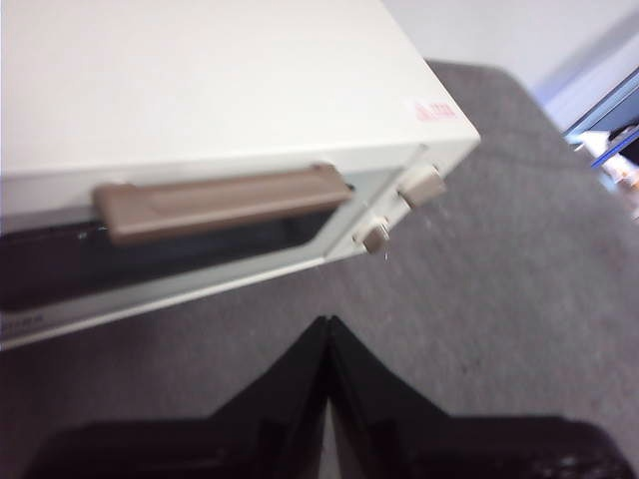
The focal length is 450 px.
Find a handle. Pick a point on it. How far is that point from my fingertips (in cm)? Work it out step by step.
Where the fingertips would meet: at (330, 348), depth ≈ 12.3 cm
Handle: at (138, 214), depth ≈ 20.0 cm
Forward = object depth - fingertip depth = 20.0 - 12.3 = 7.7 cm
Right of the fingertips ≈ -8.4 cm
Down from the fingertips ≈ -4.1 cm
Total distance = sqrt(forward^2 + right^2 + down^2) = sqrt(7.7^2 + (-8.4)^2 + (-4.1)^2) = 12.1 cm
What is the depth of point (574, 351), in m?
0.590
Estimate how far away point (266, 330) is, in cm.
41.2
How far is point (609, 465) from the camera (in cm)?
5.1
